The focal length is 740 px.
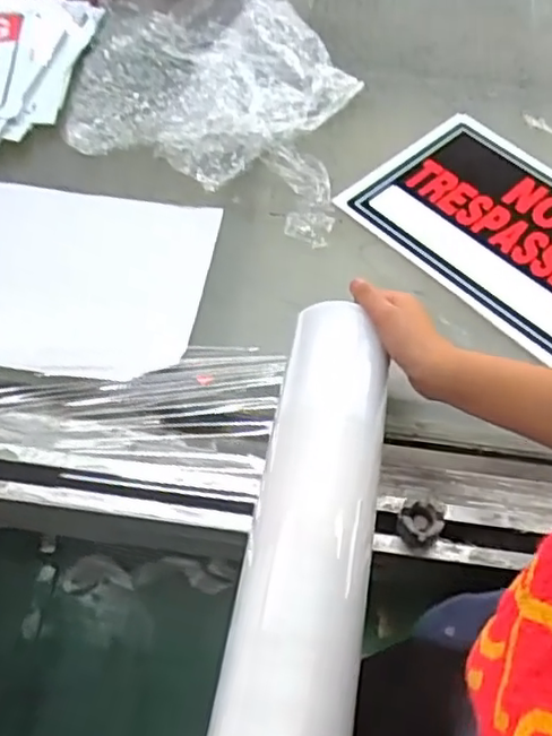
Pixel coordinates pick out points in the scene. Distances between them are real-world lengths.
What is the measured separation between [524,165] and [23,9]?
78.6cm

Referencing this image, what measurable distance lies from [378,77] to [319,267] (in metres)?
0.355

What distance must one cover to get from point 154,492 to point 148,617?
10.1 cm

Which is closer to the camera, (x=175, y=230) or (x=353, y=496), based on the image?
(x=353, y=496)

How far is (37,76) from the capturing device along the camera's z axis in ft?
3.176

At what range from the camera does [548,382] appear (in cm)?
55.4

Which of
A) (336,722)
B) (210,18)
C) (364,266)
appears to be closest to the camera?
(336,722)

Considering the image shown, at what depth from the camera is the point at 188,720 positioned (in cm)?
58.3

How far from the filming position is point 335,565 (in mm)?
543

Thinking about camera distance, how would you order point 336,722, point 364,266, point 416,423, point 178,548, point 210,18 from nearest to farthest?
point 336,722 < point 178,548 < point 416,423 < point 364,266 < point 210,18

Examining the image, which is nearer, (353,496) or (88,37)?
(353,496)

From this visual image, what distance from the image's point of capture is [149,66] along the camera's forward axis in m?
0.986

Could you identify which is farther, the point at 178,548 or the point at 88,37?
the point at 88,37

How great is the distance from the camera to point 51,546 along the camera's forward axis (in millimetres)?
638

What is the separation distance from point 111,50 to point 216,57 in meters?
0.158

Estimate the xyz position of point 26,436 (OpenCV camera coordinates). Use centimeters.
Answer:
(-23.2, 6.4, 70.4)

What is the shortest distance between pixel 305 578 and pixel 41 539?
0.243m

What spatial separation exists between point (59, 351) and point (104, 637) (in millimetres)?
293

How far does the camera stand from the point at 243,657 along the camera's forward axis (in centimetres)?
50.0

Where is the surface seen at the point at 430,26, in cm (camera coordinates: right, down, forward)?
(23.7, -52.4, 109.0)

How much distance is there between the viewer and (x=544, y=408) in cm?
55.8

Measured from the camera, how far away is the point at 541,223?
86.9cm

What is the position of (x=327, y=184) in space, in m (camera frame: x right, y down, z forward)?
(0.061, -0.219, 0.864)
